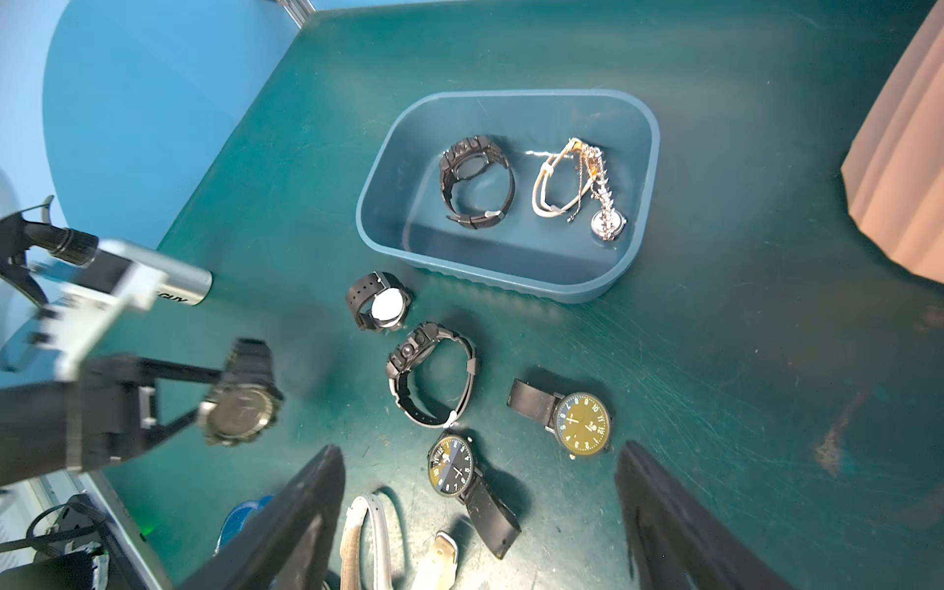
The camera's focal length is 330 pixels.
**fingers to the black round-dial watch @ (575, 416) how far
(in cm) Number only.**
16.4

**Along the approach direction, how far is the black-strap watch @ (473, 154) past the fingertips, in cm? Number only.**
27.1

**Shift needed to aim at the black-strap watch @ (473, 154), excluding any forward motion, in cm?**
right by 0.0 / up by 4.9

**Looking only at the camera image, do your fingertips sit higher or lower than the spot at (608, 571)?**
higher

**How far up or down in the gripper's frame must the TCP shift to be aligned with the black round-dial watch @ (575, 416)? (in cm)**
down by 9.7

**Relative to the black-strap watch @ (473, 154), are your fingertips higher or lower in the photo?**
lower

